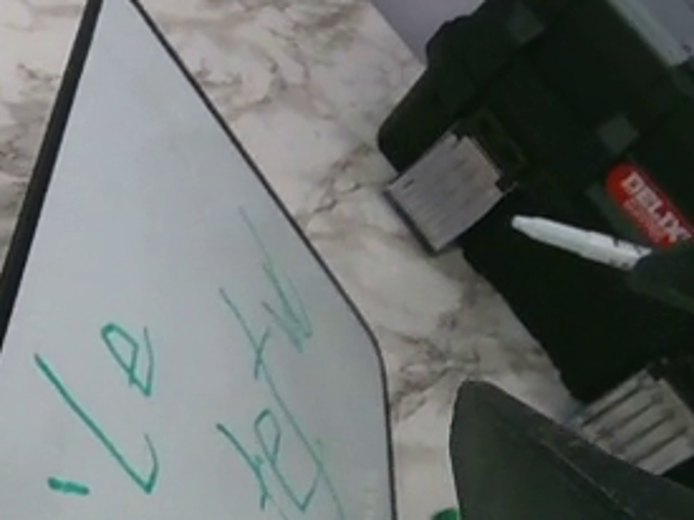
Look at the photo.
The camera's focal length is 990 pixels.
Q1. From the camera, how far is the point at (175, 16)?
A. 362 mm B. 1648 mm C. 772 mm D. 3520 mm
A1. C

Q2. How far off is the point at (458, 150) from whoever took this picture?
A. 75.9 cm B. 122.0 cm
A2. A

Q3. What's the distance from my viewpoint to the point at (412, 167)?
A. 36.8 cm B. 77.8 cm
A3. B

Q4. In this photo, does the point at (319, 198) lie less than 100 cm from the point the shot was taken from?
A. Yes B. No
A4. A

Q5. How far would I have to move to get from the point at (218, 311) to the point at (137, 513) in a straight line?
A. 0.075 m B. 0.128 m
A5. B

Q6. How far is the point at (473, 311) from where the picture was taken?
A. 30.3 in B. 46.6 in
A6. A

